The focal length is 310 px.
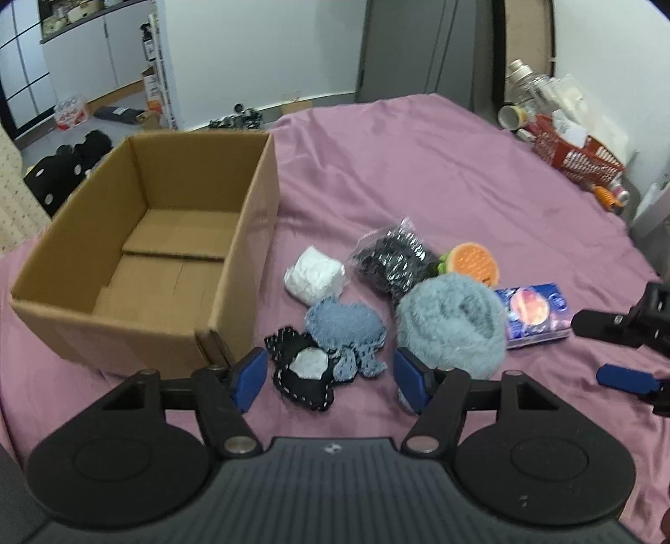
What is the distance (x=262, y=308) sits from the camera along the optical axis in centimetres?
23.2

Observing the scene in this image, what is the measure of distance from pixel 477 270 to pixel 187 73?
3.956ft

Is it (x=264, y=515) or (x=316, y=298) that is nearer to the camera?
(x=264, y=515)

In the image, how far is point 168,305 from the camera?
0.22 meters

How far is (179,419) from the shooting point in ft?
0.56

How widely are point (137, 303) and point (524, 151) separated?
1.810ft

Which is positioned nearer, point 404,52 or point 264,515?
point 264,515

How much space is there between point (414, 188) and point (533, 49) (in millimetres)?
700

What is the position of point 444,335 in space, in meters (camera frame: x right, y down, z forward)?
(0.064, 0.032, 0.165)

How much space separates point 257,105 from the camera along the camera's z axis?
117.7 cm

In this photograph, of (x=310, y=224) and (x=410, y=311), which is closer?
(x=410, y=311)

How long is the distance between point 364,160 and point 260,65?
105.1 centimetres

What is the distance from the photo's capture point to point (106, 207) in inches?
8.25

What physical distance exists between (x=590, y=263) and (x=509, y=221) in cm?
12.0

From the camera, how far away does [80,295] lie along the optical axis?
18.5cm

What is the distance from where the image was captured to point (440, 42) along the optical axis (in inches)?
33.41

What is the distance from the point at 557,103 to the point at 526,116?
87 mm

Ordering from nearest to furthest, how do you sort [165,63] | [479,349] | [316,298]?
1. [479,349]
2. [316,298]
3. [165,63]

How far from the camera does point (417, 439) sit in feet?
0.20

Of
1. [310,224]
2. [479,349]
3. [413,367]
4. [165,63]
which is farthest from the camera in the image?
[165,63]

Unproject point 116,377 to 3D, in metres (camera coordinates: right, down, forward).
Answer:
(-0.163, 0.074, 0.185)

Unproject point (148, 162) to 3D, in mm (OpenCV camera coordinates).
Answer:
(-175, -111, 245)

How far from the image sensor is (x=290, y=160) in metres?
0.34
